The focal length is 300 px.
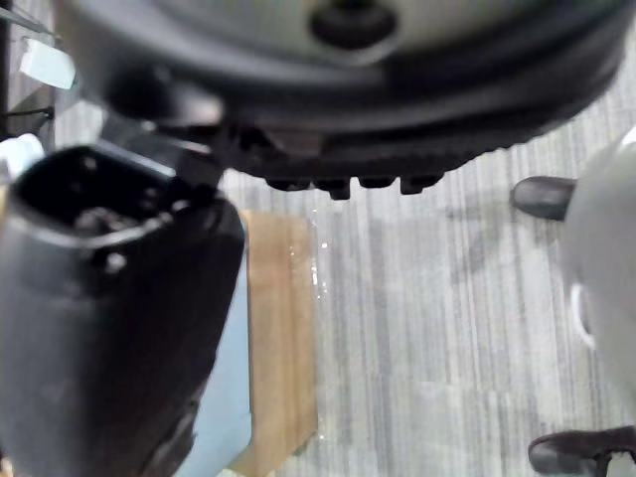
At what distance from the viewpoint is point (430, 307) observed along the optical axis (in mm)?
599

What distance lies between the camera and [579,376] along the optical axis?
1.643ft

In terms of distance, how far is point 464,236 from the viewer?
1.869 feet

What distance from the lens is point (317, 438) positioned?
2.306ft

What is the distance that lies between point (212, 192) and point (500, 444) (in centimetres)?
71.2

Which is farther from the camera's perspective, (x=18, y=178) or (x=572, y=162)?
(x=572, y=162)

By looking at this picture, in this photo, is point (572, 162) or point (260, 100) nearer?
point (260, 100)

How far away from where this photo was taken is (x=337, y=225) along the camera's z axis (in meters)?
0.679

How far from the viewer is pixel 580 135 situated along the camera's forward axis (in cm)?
48.7

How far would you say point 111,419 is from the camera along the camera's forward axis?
53 millimetres

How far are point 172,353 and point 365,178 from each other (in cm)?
6.1

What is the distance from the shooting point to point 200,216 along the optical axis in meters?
0.058

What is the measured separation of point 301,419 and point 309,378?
0.086 metres

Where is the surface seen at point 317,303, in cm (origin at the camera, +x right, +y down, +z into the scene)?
(-1.6, 14.2, 70.1)

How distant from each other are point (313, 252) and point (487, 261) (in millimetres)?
361

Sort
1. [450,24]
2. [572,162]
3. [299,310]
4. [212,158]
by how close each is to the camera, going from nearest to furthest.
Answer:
[450,24], [212,158], [572,162], [299,310]

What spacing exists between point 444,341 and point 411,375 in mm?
101

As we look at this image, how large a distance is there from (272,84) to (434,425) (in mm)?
716

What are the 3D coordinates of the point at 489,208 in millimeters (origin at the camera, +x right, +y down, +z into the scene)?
(304, -64, 550)

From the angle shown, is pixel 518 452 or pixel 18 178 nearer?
pixel 18 178

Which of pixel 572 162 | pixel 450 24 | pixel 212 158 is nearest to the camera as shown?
pixel 450 24

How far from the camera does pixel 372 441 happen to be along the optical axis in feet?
2.143

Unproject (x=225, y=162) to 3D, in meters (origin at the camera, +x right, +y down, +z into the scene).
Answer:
(-0.022, -0.017, 0.065)
